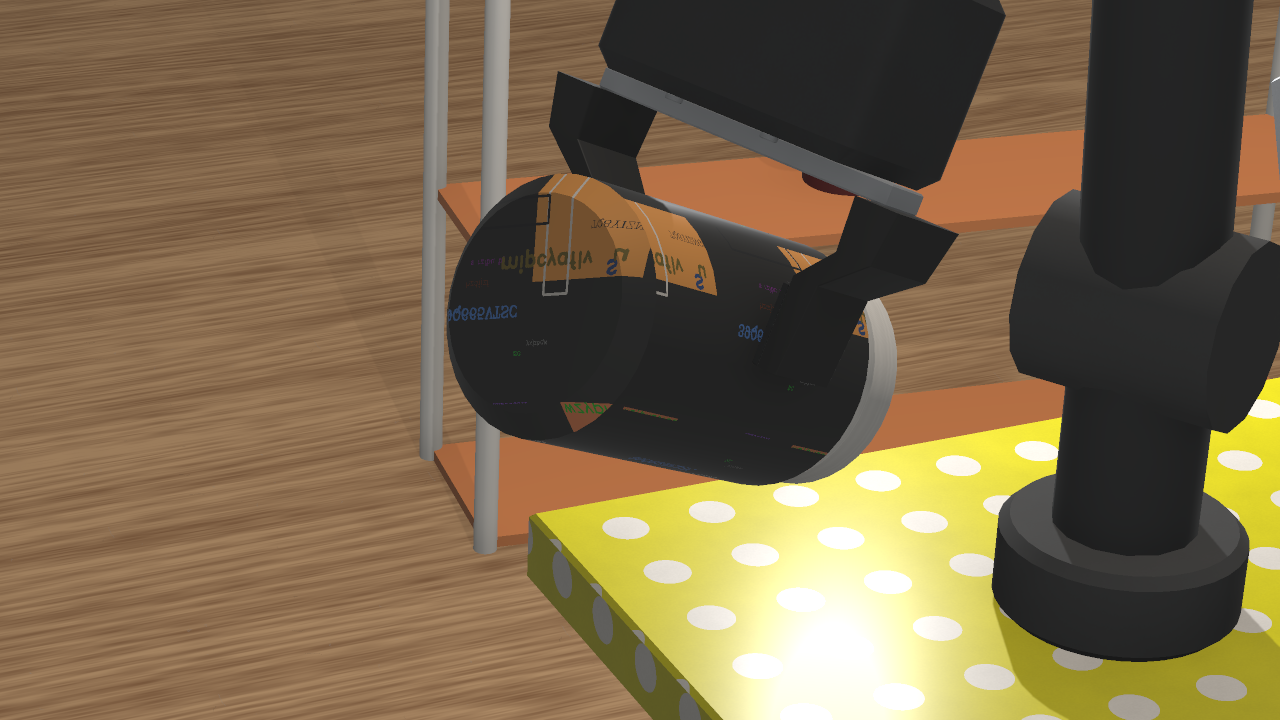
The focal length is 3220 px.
What's the camera's distance to the jar at pixel <651, 338>? 31.2in
In this picture, how far from the camera is the spot at <925, 374>? 110.8in
Range to the spot at <647, 188>? 100.2in
Note to self: check how much farther the spot at <769, 518> is from the camera than the spot at <903, 264>. 17.1in
From this vantage point, how far off is the spot at <670, 64>? 33.1in
Checking: how far is the jar at pixel <651, 338> from the spot at <769, 518>? 18.2in
